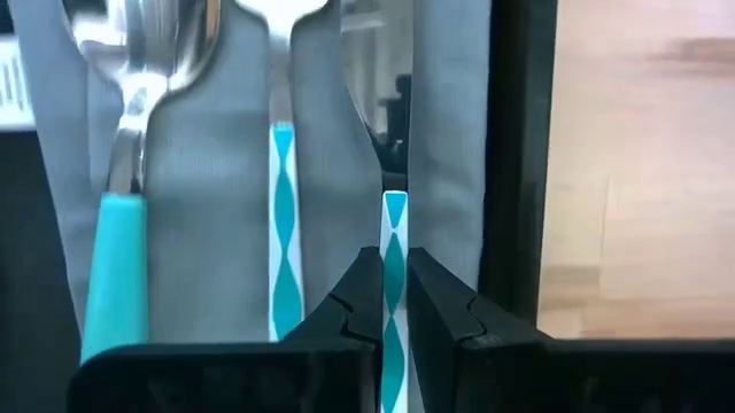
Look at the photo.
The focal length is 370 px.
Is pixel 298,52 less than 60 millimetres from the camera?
No.

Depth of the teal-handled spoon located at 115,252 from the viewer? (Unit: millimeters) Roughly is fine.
103 millimetres.

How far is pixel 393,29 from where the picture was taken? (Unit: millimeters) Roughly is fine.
104 millimetres.

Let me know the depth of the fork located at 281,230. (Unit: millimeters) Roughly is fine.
111 millimetres.

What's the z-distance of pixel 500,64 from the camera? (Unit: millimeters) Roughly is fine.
108 millimetres.

